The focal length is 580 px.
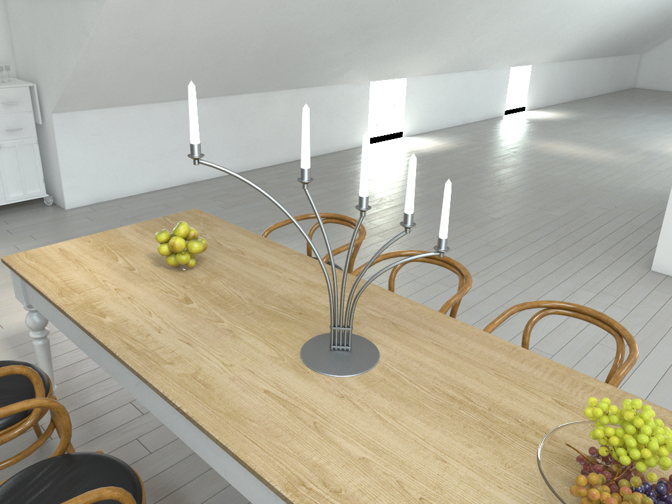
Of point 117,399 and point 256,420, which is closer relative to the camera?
point 256,420

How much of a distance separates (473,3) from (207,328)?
6.23 meters

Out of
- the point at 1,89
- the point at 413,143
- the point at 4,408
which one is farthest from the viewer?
the point at 413,143

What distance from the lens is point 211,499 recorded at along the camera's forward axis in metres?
2.36

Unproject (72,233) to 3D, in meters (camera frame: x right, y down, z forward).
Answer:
(-2.26, -0.01, 4.99)

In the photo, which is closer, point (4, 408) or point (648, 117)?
point (4, 408)

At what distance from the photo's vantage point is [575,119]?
435 inches

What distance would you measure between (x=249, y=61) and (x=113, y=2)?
1954mm

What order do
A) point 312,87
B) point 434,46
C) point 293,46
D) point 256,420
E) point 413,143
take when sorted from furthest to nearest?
point 413,143
point 434,46
point 312,87
point 293,46
point 256,420

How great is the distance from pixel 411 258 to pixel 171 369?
83 cm

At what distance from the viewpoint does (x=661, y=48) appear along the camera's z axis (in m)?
15.6

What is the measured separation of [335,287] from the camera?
184 cm

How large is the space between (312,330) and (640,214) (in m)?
4.98

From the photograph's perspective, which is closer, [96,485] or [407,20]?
[96,485]

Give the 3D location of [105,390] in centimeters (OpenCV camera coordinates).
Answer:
(-119, 80, 299)

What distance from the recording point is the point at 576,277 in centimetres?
444

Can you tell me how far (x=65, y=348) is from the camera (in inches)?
132

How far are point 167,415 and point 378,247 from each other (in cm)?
323

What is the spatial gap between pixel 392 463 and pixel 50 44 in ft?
15.6

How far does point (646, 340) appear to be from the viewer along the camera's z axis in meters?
3.60

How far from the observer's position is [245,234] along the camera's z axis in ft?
9.55

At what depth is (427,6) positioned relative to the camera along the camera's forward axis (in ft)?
21.3

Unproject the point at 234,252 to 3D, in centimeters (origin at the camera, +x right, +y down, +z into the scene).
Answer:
(-47, 9, 269)
